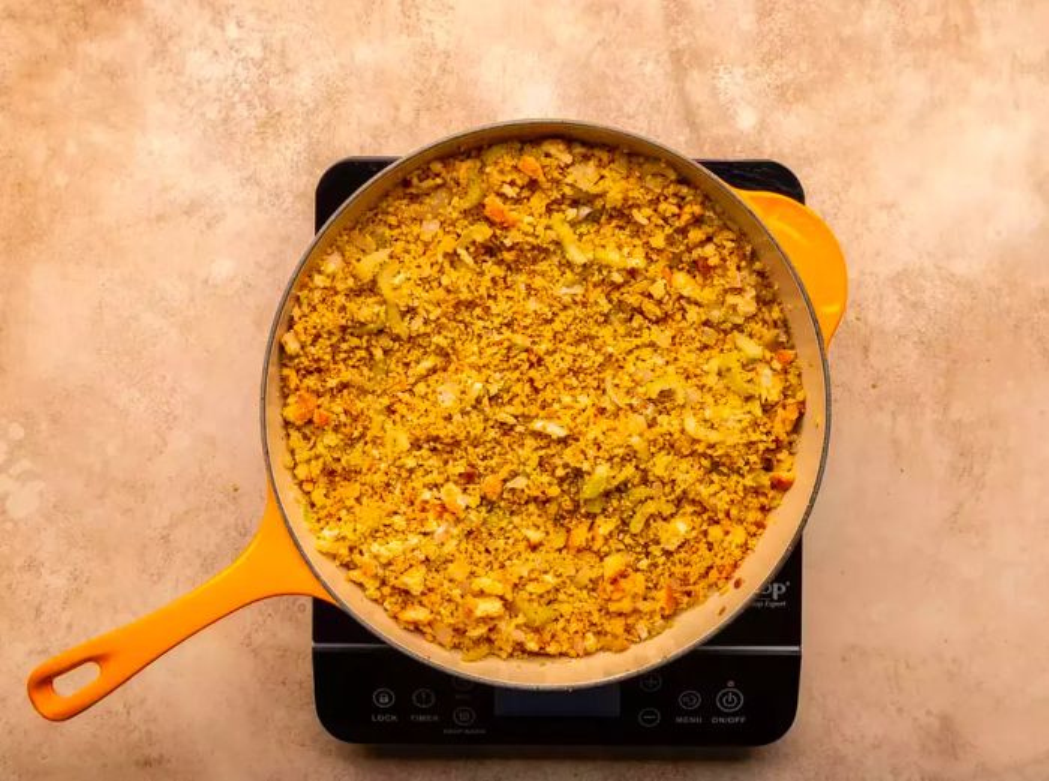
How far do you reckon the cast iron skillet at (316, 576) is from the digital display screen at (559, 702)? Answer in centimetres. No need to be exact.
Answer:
roughly 20 centimeters
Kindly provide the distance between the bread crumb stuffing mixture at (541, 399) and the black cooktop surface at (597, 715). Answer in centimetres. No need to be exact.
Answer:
They're about 21 centimeters apart.
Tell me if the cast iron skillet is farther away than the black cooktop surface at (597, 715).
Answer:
no
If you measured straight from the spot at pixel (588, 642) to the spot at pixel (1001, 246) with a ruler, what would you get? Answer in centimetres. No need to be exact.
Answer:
Straight line: 37 centimeters.
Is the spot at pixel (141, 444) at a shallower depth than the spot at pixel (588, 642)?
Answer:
no
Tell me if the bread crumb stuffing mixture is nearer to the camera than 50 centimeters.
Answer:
no
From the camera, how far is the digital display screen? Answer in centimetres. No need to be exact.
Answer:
Maybe 91 centimeters.
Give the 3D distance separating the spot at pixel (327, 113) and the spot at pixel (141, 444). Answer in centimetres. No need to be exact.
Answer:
Around 24 centimeters.
